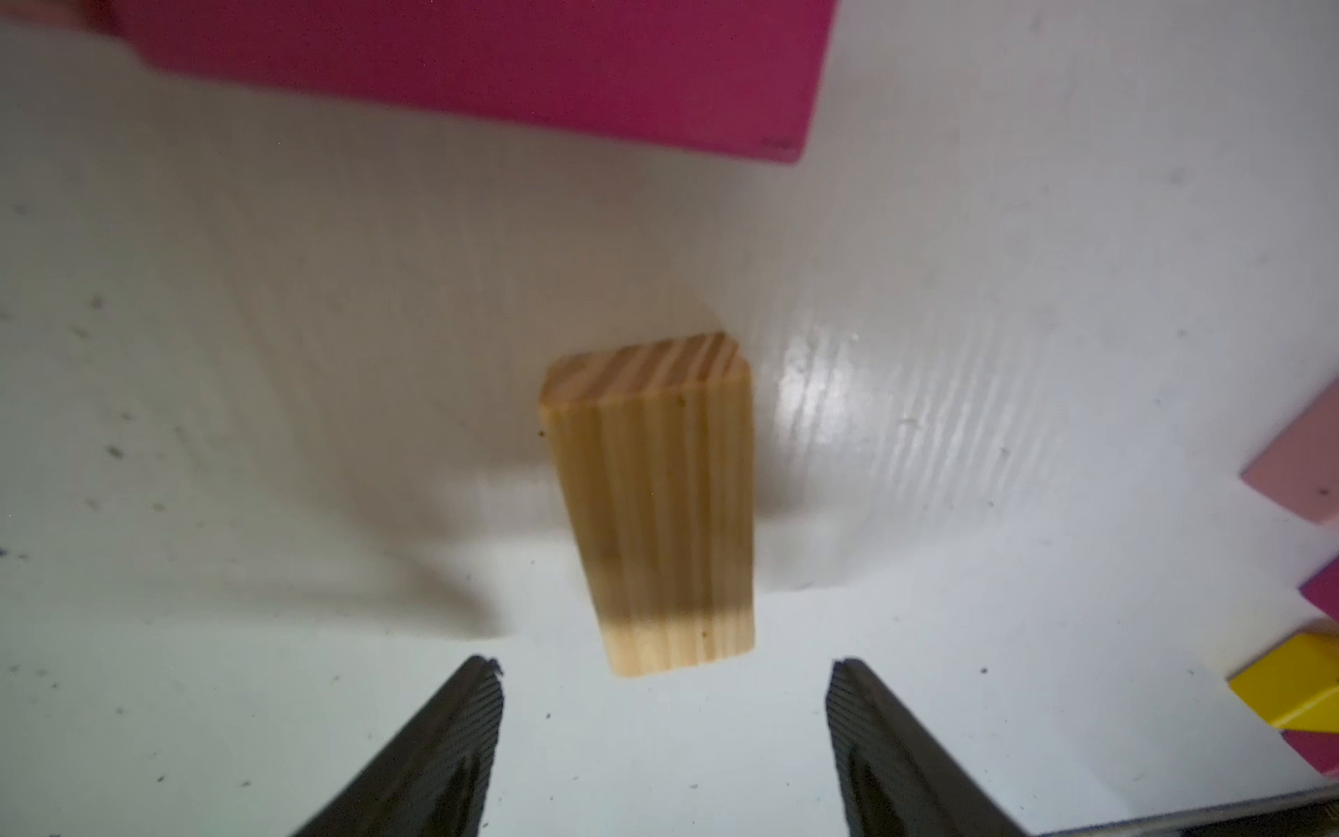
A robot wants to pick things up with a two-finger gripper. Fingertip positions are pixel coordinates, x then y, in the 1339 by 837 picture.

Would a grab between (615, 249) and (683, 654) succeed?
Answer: Yes

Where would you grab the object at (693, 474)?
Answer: [[520, 531], [798, 485]]

